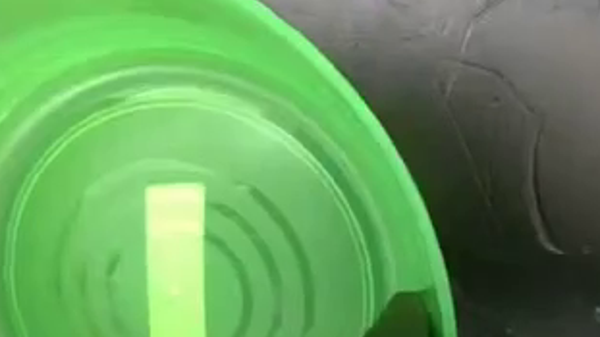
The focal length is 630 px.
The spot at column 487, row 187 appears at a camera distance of 11 cm.
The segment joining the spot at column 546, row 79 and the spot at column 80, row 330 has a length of 10 cm.
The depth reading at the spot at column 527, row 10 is 11 cm.
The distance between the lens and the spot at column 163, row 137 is 12 cm.
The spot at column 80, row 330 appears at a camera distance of 13 cm.
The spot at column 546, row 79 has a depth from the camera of 11 cm.
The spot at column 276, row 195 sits 12 cm from the camera.
